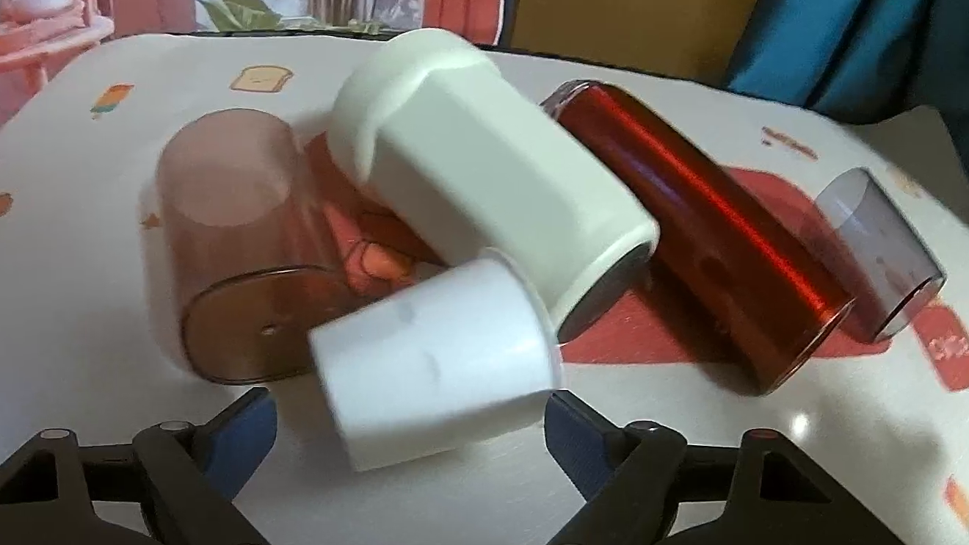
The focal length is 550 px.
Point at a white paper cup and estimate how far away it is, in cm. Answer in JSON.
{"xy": [453, 361], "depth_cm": 14.9}
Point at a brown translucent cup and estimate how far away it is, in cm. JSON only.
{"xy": [253, 249], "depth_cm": 17.1}
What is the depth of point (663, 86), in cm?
45.3
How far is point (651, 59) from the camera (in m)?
0.557
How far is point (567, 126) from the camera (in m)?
0.290
